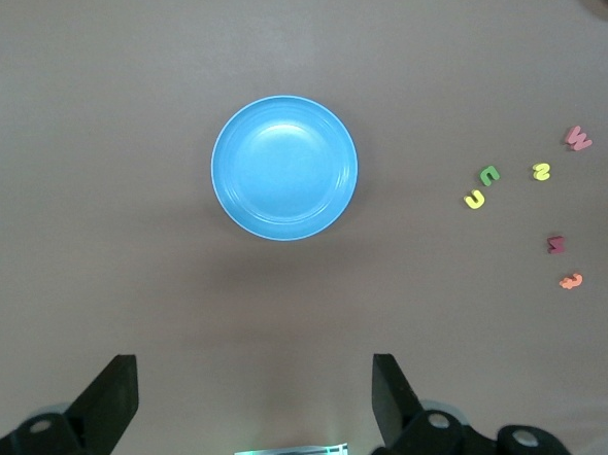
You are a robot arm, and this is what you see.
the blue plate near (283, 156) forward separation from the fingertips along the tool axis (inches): 15.7
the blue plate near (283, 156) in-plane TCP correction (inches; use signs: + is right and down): (0.5, -4.1)
